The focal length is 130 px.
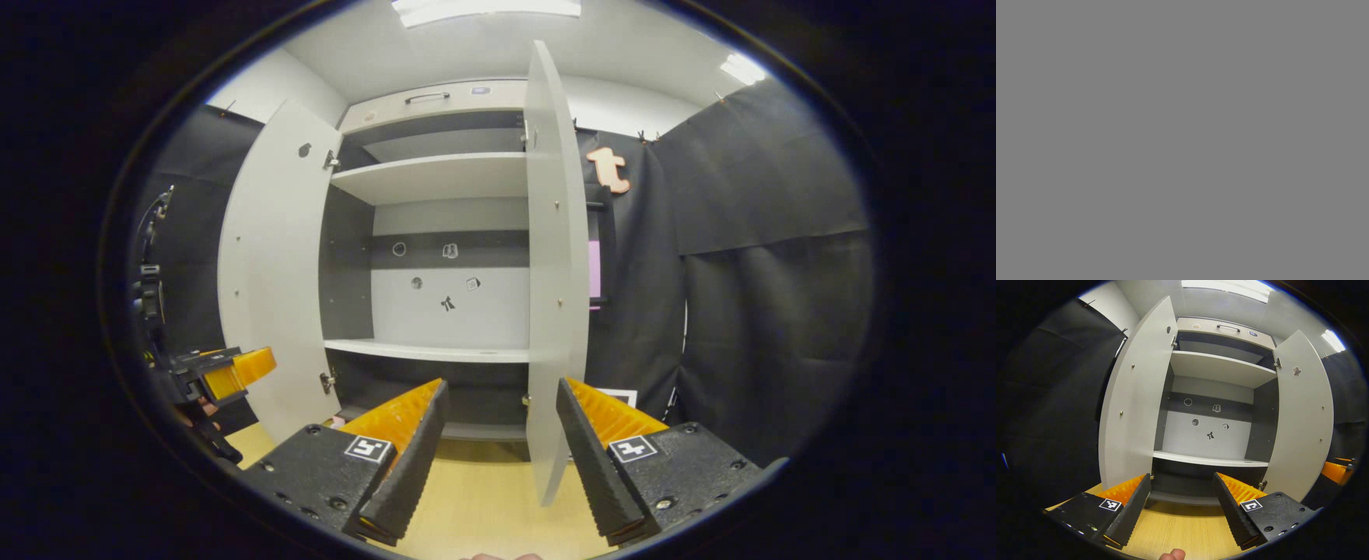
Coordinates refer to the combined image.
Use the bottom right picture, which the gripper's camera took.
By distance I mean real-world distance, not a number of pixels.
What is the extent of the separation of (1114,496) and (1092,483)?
98.1 centimetres

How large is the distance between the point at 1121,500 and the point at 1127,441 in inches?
6.15

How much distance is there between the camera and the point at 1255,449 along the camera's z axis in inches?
20.66

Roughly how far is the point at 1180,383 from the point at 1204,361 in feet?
0.82

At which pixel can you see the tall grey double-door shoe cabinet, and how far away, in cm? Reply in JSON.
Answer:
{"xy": [1209, 397], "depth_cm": 64.6}

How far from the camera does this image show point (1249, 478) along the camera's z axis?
49.6 cm

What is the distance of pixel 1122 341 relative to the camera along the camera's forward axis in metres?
0.79

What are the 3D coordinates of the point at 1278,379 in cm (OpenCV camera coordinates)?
(38.3, -18.7, 36.5)

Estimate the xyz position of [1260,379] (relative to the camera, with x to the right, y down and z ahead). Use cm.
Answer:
(36.2, -21.7, 46.6)

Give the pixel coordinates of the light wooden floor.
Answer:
(1179, 528)

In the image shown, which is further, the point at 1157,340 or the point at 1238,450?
the point at 1238,450

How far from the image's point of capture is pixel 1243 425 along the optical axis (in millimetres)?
631

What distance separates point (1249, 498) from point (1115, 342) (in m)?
1.21

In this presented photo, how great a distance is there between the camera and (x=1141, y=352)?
0.20m

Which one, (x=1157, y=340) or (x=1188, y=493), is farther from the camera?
(x=1188, y=493)

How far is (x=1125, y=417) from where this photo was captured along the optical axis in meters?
0.20

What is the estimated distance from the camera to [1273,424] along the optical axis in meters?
0.41

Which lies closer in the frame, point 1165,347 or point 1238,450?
point 1165,347

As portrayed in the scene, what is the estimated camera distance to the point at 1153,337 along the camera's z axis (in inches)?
8.63
